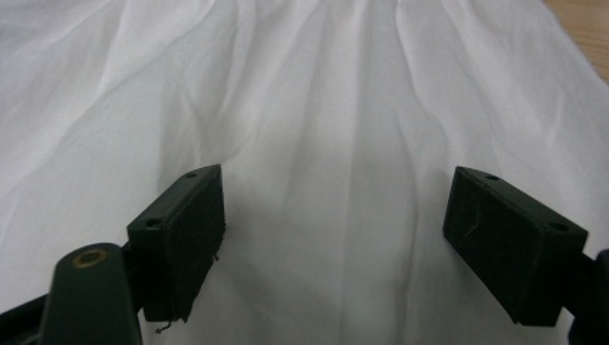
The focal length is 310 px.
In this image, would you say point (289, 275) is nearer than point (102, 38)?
Yes

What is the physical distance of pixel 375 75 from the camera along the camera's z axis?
14.1 centimetres

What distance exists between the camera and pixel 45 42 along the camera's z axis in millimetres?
150

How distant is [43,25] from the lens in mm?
153

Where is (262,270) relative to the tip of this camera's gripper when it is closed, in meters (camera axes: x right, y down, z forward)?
(-0.024, 0.029, 0.001)

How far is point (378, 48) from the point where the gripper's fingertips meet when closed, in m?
0.078

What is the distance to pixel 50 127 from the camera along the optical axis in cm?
13.4

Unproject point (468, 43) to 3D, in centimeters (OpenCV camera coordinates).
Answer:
(7.9, -6.2, 14.9)

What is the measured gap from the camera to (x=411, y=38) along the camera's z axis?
15.1 centimetres

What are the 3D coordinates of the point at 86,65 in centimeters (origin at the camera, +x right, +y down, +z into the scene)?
(-10.3, -5.1, 14.7)

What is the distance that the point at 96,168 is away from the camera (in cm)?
12.6

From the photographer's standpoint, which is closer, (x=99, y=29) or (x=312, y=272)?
(x=312, y=272)

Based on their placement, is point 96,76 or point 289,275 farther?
point 96,76

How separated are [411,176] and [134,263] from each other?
90mm

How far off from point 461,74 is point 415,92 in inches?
0.96

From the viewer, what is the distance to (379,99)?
136mm

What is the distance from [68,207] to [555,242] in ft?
0.502

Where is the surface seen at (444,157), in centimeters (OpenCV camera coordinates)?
(5.5, -0.6, 12.2)

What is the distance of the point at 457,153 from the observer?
12.0 cm

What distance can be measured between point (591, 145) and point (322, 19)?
0.418ft

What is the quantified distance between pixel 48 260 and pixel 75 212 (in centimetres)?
2.2

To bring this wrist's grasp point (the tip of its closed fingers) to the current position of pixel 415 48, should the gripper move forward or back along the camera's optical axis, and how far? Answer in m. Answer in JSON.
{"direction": "forward", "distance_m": 0.035}

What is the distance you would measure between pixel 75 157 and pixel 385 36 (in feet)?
0.487

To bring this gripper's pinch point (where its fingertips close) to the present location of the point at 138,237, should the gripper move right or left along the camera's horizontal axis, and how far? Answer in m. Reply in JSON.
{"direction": "left", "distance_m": 0.043}

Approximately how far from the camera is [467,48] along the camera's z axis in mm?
148
